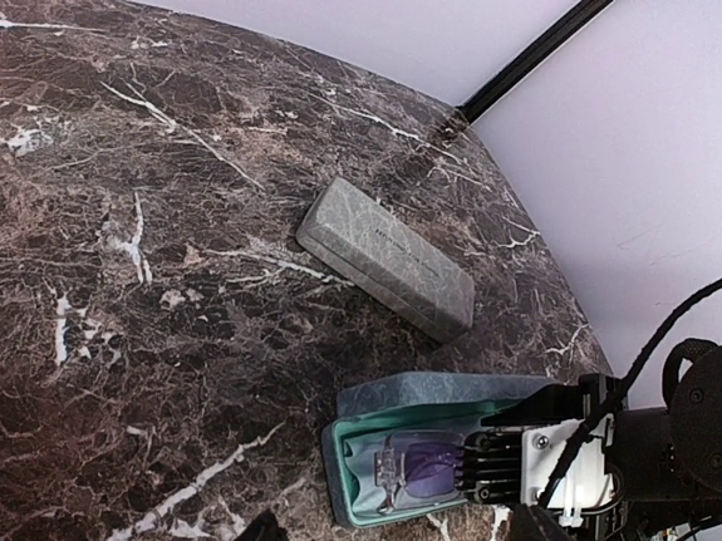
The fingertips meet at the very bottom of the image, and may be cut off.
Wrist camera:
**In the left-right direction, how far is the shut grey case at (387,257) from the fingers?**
Maybe 0.007 metres left.

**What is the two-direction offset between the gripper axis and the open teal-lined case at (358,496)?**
Move 0.022 metres left and 0.112 metres down.

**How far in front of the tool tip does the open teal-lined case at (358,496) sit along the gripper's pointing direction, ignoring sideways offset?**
0.106 metres ahead.

